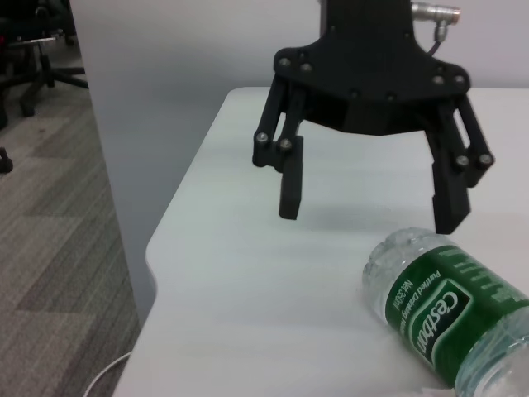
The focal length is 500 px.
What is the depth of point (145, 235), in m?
0.866
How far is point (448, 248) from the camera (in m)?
0.271
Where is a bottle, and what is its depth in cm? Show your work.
Location: (455, 312)
Edge pixels: (419, 354), (497, 276)
Apparent span = sqrt((497 - 419)^2 + (354 - 276)^2) = 110 px
Real span: about 5.5 cm
Distance = focal length * real span / apparent span = 500 * 5.5 / 110 = 25.0 cm
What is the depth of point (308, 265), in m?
0.358
